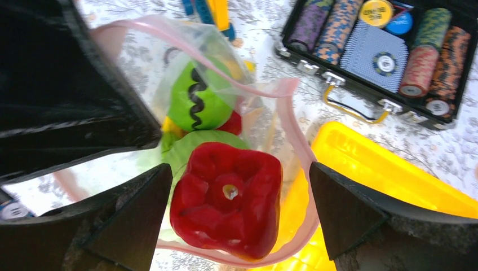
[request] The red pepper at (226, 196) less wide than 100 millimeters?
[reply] Yes
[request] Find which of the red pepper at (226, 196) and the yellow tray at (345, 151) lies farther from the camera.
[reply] That's the yellow tray.
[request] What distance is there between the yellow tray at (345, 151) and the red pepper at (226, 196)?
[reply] approx 280 millimeters
